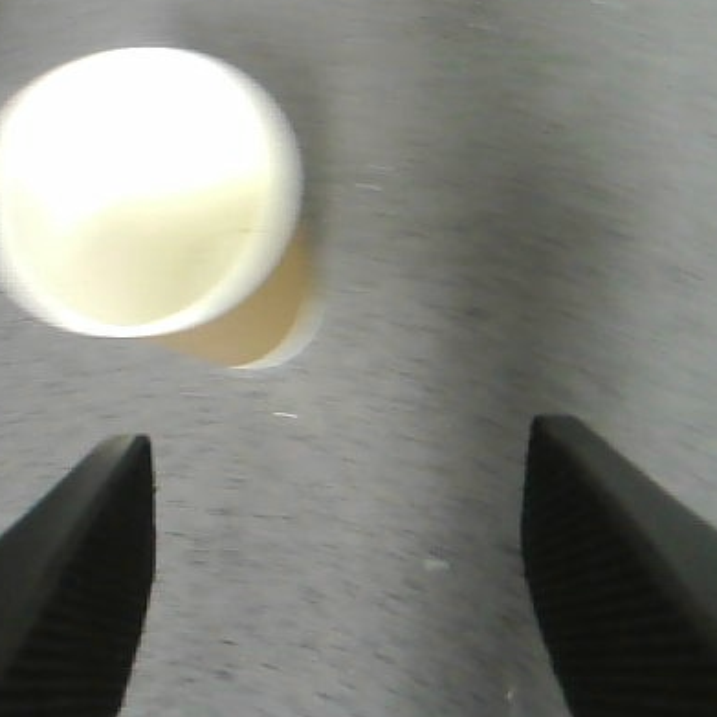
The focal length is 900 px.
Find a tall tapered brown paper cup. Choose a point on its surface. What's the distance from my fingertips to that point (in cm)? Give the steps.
Where the fingertips would meet: pixel (337, 478), depth: about 12.0 cm
Tall tapered brown paper cup: pixel (138, 176), depth: about 28.9 cm
Ahead = object depth - fingertip depth = 28.9 - 12.0 = 16.9 cm
Right of the fingertips: about -6.4 cm
Down from the fingertips: about -5.5 cm
Distance = sqrt(ahead^2 + right^2 + down^2) = sqrt(16.9^2 + (-6.4)^2 + (-5.5)^2) = 18.9 cm
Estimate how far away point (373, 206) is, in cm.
39.0
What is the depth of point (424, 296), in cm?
37.3
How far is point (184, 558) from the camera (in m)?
0.353
